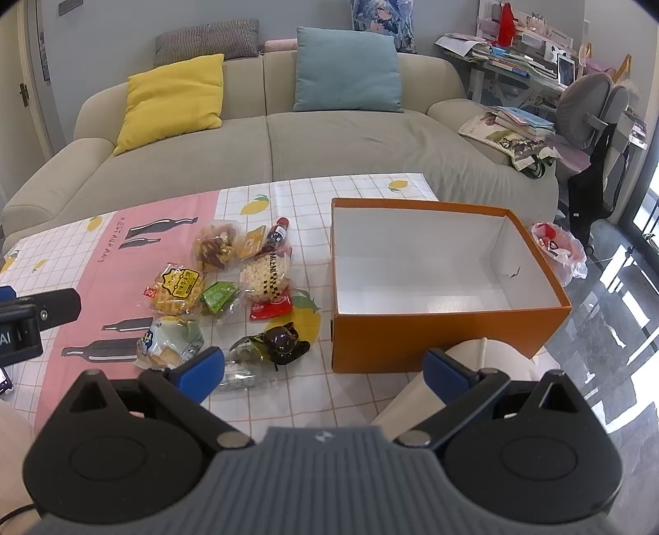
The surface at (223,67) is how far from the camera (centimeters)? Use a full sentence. Relative to the camera, the surface at (223,67) sits at a depth of 104.1 cm.
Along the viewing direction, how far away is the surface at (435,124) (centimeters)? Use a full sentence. The distance between the lens and the surface at (435,124) is 103.7 cm.
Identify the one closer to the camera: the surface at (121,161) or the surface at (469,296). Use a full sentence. Between the surface at (121,161) and the surface at (469,296), the lens is nearest to the surface at (469,296).
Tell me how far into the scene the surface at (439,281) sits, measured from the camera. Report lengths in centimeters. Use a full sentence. The distance from the camera to the surface at (439,281) is 46.9 cm.
